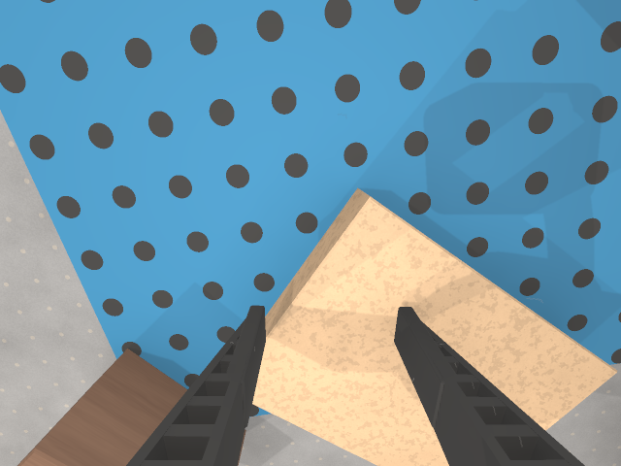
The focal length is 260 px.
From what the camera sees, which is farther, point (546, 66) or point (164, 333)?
point (164, 333)

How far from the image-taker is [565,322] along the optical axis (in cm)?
14.0

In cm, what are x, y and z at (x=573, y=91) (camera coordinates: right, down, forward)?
(10.8, -5.8, 10.8)

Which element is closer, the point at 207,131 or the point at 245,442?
the point at 207,131

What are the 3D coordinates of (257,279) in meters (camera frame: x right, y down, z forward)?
(-0.026, 0.023, 0.131)

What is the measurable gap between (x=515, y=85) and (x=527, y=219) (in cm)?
5.9

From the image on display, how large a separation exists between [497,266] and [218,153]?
14.2 cm

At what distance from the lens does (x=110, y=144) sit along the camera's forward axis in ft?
0.369

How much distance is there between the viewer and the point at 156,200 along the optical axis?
0.119m

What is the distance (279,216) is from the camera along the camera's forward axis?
0.400 ft

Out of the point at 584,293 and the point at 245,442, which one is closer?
the point at 584,293

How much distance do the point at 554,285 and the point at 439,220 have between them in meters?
0.072

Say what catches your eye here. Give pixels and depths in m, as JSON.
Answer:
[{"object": "box", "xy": [358, 361], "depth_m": 0.113}, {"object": "block", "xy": [111, 417], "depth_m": 0.115}]

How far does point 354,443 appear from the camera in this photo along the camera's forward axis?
0.415 feet

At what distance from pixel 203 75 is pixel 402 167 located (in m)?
0.090

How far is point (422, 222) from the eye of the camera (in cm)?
12.3

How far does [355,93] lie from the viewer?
0.354ft

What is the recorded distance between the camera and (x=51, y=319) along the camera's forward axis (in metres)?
0.140
